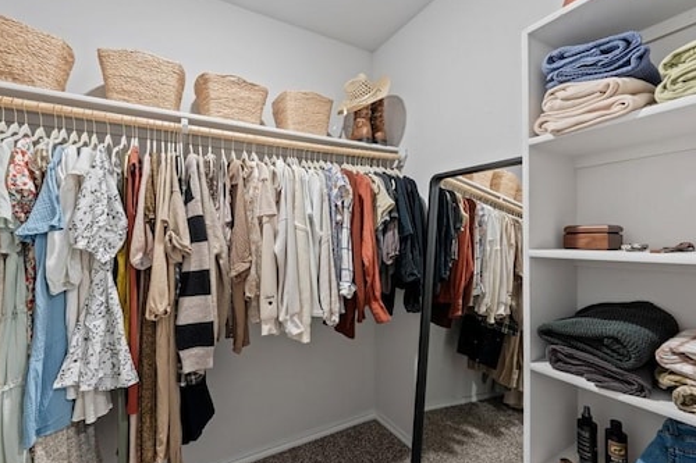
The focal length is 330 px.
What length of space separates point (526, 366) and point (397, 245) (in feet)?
2.46

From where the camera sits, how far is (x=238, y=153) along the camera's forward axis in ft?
6.13

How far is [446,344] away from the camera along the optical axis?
1.59 metres

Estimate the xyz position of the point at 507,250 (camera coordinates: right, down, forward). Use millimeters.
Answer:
(646, 79, 1309)

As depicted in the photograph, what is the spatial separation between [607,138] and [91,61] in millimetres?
2204

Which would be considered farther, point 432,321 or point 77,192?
point 432,321

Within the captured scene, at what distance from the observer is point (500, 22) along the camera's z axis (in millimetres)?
1503

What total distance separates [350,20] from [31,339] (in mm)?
2247

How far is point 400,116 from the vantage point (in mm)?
2186

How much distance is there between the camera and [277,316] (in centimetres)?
142

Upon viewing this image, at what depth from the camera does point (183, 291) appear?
1287 millimetres

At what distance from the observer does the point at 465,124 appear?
169 centimetres

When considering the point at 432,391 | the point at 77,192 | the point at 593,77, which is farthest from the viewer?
the point at 432,391

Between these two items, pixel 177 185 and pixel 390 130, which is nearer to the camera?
pixel 177 185

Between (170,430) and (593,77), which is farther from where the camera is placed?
(170,430)

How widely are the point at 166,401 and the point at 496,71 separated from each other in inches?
78.4

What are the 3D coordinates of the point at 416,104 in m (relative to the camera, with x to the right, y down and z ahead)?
(0.43, -0.79, 2.04)

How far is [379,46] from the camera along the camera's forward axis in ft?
7.74

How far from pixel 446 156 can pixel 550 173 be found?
29.0 inches

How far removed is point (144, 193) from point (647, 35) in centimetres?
182

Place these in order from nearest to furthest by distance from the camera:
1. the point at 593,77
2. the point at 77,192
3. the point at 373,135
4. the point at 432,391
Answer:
the point at 593,77 < the point at 77,192 < the point at 432,391 < the point at 373,135

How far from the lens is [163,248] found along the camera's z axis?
4.10ft

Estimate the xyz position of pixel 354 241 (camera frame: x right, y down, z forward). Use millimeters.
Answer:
(32, 47, 1575)
